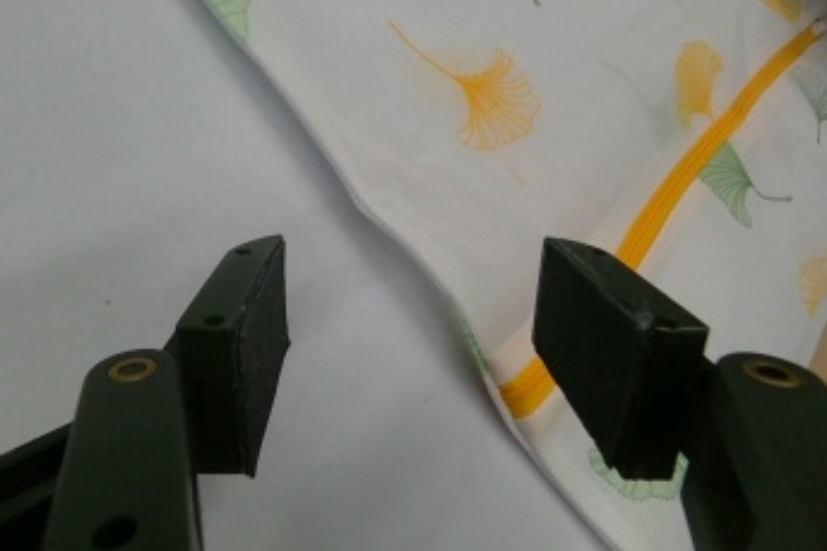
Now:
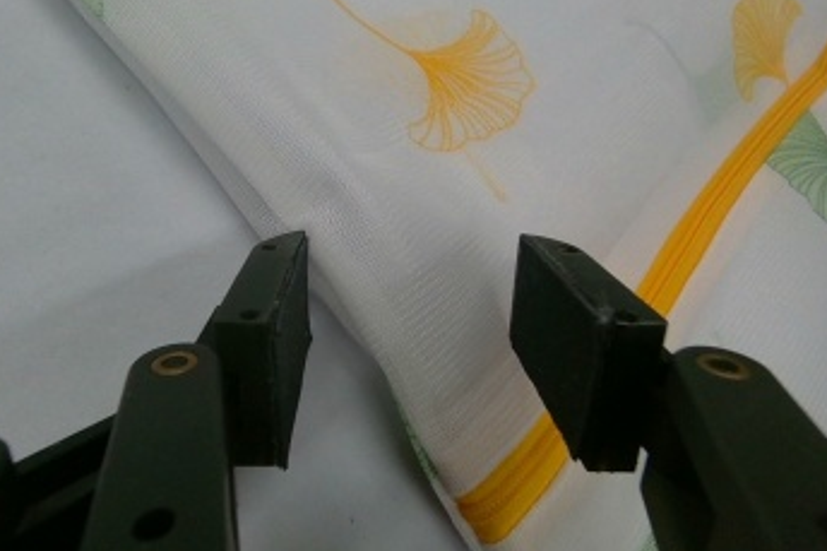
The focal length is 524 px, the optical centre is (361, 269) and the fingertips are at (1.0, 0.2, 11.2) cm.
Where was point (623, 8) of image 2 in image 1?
[601, 54]
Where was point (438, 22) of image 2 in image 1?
[472, 56]
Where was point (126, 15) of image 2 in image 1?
[260, 41]
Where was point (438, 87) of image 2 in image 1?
[475, 104]
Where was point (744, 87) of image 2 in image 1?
[683, 119]
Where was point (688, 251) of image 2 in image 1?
[645, 235]
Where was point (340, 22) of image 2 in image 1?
[402, 53]
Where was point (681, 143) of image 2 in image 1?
[640, 156]
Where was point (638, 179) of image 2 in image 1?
[610, 180]
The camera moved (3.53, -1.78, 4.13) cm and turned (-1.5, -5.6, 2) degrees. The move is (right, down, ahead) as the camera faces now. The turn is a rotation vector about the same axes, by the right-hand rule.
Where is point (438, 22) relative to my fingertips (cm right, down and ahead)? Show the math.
Match in image 1: (472, 56)
Lens distortion: small
With the camera's turn undone = (472, 56) rotated by (1.5, 5.6, -2) degrees = (520, 29)
Parallax in x = 520 − 438 = 82 px
Pixels from centre = 520 − 361 = 159 px
Depth = (focal length × move right − pixels from centre × move ahead) ÷ parallax = (524 × 3.53 − 159 × 4.13) ÷ 82 = (1849.72 − 656.67) ÷ 82 = 1193.05 ÷ 82 = 14.5 cm
Right of the camera = (x − centre x) × depth ÷ focal length = (438 − 361) × 14.5 ÷ 524 = 2.1 cm
Down from the camera = (y − centre y) × depth ÷ focal length = (22 − 269) × 14.5 ÷ 524 = -6.8 cm
From the fingertips = (right, down, depth) − fingertips = (2.1, -6.8, 14.5) − (1.0, 0.2, 11.2) = (1.1, -7.0, 3.3) cm
Between the fingers? no
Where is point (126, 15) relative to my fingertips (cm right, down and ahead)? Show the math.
Match in image 1: (260, 41)
Lens distortion: small
With the camera's turn undone = (260, 41) rotated by (1.5, 5.6, -2) degrees = (303, 31)
Parallax in x = 303 − 126 = 177 px
Pixels from centre = 303 − 361 = -58 px
Depth = (focal length × move right − pixels from centre × move ahead) ÷ parallax = (524 × 3.53 − (-58) × 4.13) ÷ 177 = (1849.72 − (-239.54)) ÷ 177 = 2089.26 ÷ 177 = 11.8 cm
Right of the camera = (x − centre x) × depth ÷ focal length = (126 − 361) × 11.8 ÷ 524 = -5.3 cm
Down from the camera = (y − centre y) × depth ÷ focal length = (15 − 269) × 11.8 ÷ 524 = -5.7 cm
From the fingertips = (right, down, depth) − fingertips = (-5.3, -5.7, 11.8) − (1.0, 0.2, 11.2) = (-6.3, -5.9, 0.6) cm
Between the fingers? no
